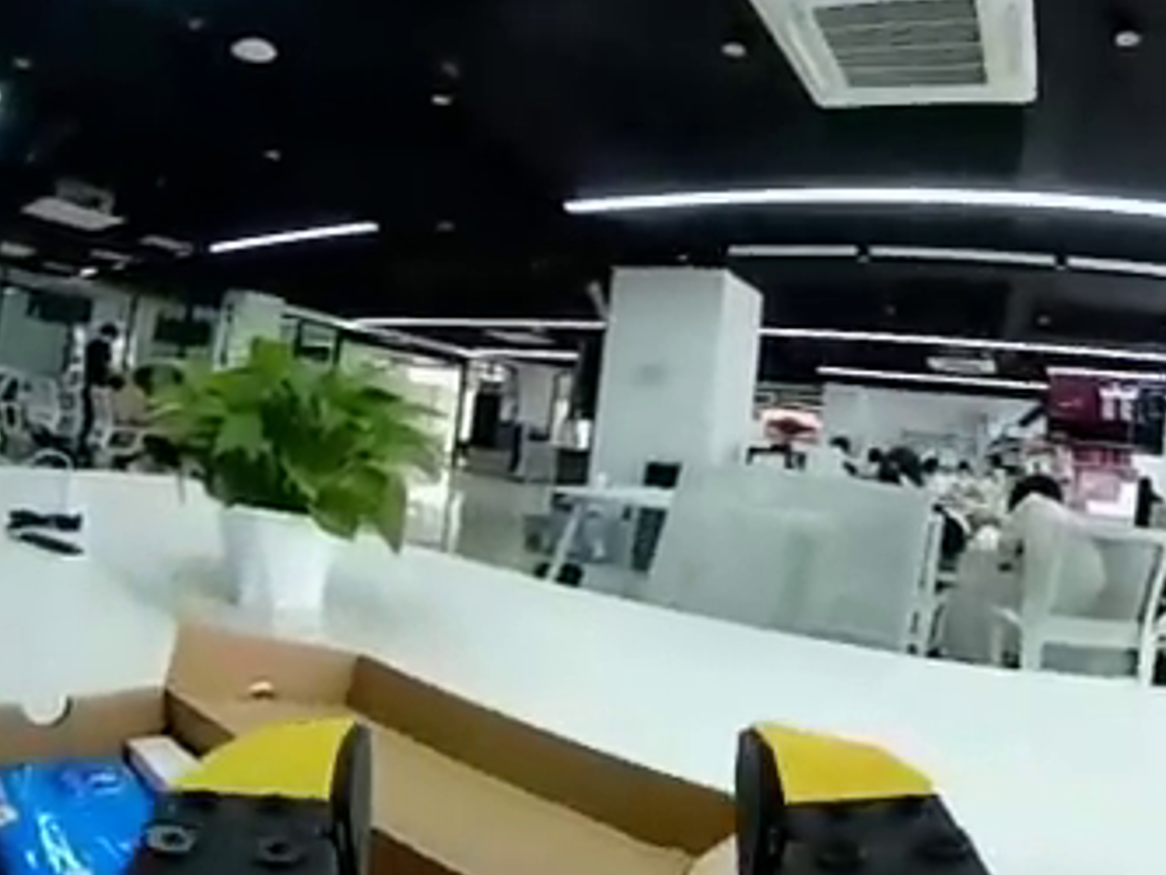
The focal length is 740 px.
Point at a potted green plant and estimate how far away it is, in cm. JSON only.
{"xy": [302, 446], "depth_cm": 82.9}
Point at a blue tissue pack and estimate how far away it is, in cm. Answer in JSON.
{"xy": [61, 824], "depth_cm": 23.5}
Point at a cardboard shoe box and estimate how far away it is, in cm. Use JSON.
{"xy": [533, 859], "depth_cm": 27.8}
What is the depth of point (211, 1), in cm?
270.2
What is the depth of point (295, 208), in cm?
501.7
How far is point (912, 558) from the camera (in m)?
1.006
